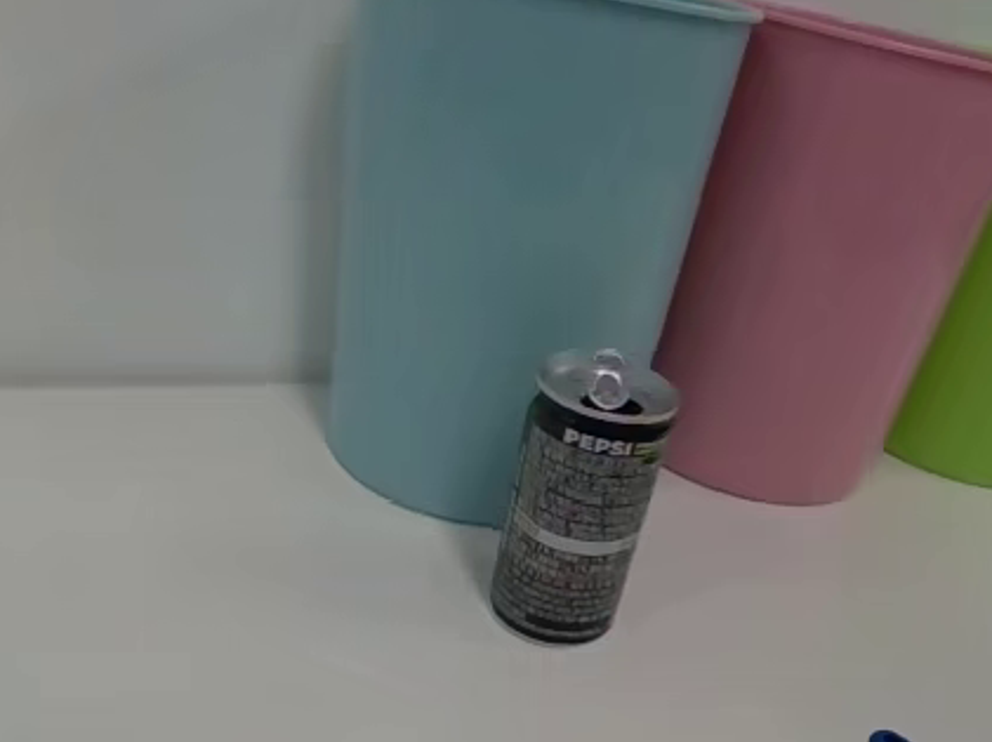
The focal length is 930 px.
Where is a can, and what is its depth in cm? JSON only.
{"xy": [590, 458], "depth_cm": 31.7}
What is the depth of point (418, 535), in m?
0.411
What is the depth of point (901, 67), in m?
0.371
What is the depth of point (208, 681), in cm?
31.1
